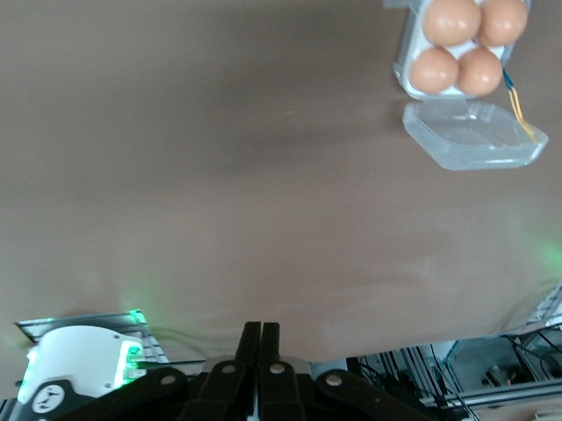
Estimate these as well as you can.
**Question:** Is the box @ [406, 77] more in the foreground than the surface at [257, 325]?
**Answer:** nope

